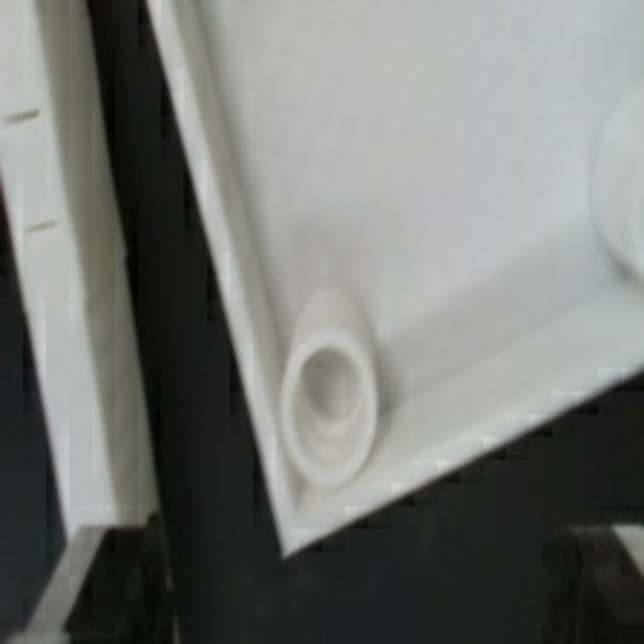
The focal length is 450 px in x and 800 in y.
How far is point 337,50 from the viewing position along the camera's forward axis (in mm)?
158

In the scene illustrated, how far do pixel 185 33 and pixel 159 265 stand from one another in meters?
0.056

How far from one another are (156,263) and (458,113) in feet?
0.383

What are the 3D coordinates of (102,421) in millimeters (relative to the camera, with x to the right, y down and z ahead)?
(-78, 21, 159)

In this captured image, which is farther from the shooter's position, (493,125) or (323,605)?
(323,605)

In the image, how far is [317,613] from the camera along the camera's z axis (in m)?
0.200

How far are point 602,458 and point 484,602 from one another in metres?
0.058

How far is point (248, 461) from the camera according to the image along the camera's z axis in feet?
0.619

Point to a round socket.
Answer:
(326, 395)

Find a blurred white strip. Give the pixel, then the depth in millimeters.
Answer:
[58,288], 150 millimeters

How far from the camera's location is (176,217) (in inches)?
6.77

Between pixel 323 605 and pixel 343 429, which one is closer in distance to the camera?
pixel 343 429

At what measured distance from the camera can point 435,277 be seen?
17.1cm

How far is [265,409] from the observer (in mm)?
150

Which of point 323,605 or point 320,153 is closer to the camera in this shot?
point 320,153

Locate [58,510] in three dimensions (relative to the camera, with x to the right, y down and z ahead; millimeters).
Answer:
(-118, 48, 200)

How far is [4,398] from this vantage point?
19.2cm

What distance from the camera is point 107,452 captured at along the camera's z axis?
0.531ft

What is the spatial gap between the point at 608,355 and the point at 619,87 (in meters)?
0.054
